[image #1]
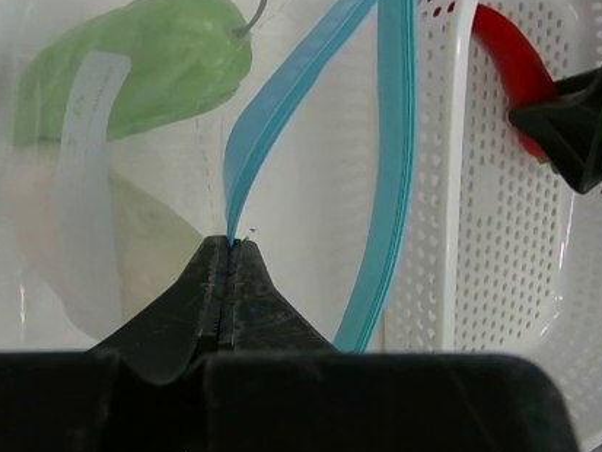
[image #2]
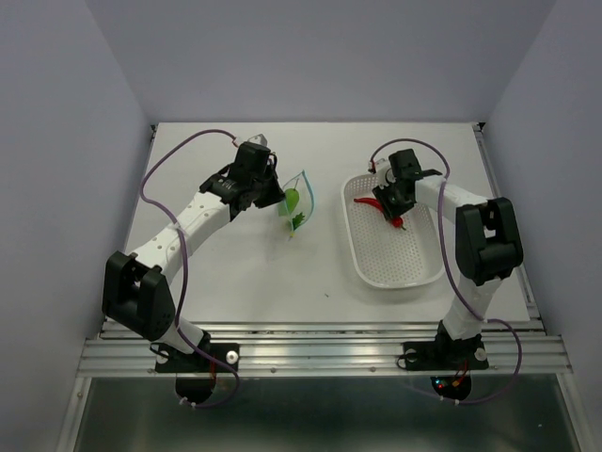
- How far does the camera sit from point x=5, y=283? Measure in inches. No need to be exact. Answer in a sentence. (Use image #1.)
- The depth of point x=5, y=283 is 11 inches.
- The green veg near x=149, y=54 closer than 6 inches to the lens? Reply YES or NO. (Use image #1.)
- NO.
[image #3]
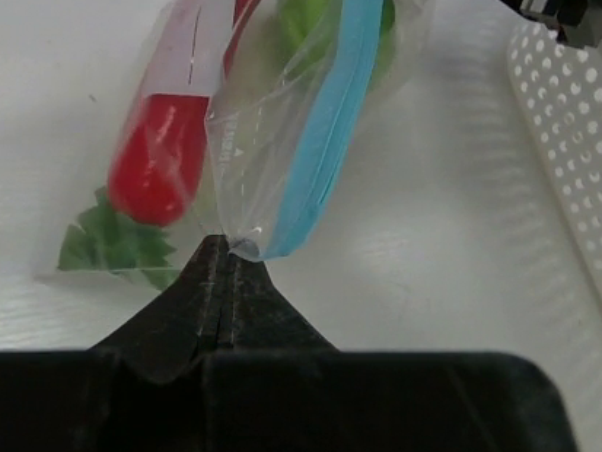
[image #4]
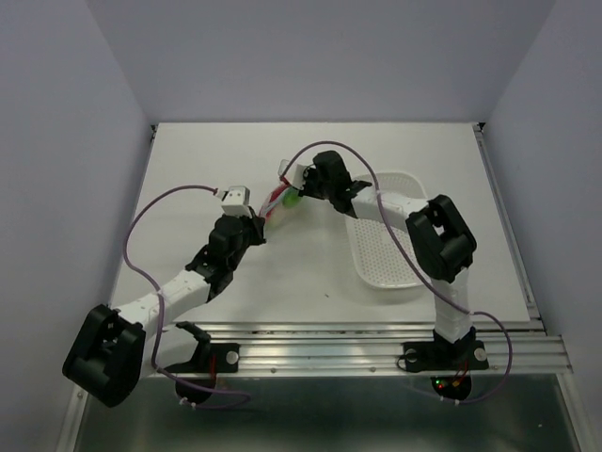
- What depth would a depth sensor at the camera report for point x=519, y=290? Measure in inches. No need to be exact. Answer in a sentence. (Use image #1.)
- In camera coordinates, point x=519, y=290 has a depth of 19 inches.
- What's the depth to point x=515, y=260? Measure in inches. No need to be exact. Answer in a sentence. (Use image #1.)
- Point x=515, y=260 sits 19 inches from the camera.
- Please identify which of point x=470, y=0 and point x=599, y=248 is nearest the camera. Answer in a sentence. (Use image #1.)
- Looking at point x=470, y=0 and point x=599, y=248, what sits nearer the lens is point x=470, y=0.
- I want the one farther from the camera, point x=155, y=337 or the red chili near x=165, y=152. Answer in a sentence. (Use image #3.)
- For point x=155, y=337 versus the red chili near x=165, y=152, the deeper object is the red chili near x=165, y=152.
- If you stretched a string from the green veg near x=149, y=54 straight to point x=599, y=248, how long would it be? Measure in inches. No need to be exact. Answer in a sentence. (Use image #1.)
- The distance separating the green veg near x=149, y=54 and point x=599, y=248 is roughly 15 inches.
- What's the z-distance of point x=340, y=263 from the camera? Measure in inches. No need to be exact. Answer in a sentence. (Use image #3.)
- Point x=340, y=263 has a depth from the camera of 11 inches.
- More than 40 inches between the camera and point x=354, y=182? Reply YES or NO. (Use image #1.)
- NO.
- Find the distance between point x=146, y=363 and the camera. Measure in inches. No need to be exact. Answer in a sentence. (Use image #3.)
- The z-distance from the camera to point x=146, y=363 is 3 inches.
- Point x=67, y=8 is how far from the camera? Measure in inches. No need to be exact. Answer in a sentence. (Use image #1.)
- In camera coordinates, point x=67, y=8 has a depth of 10 inches.
